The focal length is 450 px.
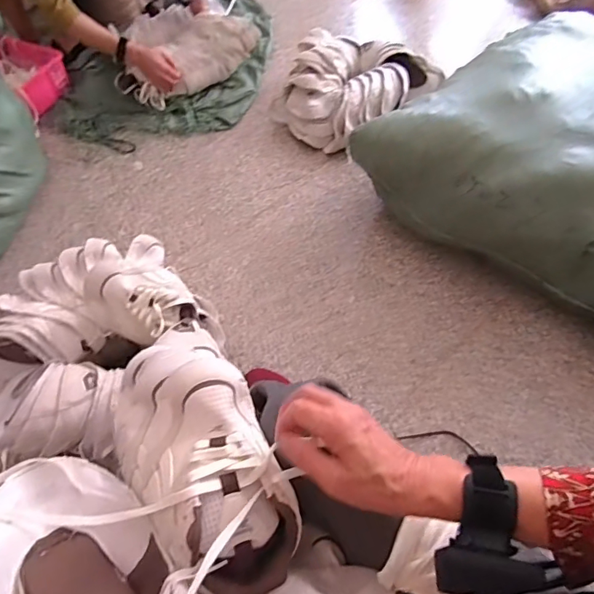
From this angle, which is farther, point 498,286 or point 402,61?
point 402,61

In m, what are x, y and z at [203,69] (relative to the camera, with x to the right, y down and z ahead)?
(-0.295, -0.720, 1.428)

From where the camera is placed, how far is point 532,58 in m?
1.046

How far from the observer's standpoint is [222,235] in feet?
3.879

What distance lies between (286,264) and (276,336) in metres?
0.205

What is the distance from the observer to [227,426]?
41.6cm

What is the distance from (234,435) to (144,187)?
102.2 cm

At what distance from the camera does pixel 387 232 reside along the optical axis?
3.834 ft

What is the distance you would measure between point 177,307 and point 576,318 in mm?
859

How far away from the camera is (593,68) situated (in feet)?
3.246

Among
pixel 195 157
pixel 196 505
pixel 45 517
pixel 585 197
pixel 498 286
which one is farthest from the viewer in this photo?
pixel 195 157

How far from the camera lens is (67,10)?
1237 millimetres

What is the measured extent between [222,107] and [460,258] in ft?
2.874

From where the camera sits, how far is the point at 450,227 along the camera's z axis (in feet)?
3.324

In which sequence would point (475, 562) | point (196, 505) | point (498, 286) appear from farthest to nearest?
point (498, 286)
point (196, 505)
point (475, 562)

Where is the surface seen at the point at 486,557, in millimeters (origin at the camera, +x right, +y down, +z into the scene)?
(135, 186, 322)

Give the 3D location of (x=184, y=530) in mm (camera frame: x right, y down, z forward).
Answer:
(-91, 189, 364)

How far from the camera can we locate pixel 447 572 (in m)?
0.327

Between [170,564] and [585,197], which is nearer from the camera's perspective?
[170,564]

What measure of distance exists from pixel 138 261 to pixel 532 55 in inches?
39.67

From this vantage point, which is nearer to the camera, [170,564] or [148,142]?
[170,564]

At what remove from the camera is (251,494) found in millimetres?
393

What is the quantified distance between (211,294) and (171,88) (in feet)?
2.451
